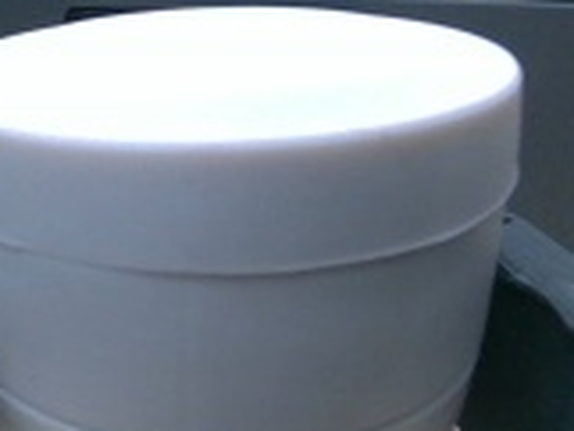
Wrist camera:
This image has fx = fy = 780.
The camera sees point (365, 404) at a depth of 2.9 inches.
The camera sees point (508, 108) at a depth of 2.9 inches.
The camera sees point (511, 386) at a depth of 3.5 inches.
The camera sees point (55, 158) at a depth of 2.4 inches.
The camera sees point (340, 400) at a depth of 2.8 inches.
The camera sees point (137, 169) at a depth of 2.3 inches.
